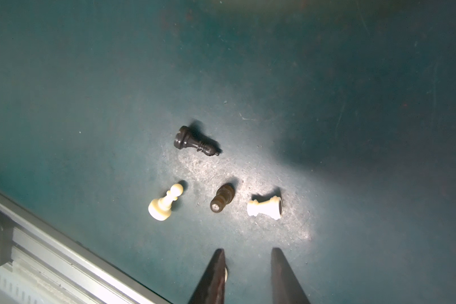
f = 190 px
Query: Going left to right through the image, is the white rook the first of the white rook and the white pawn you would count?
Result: no
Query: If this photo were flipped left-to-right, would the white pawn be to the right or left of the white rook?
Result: right
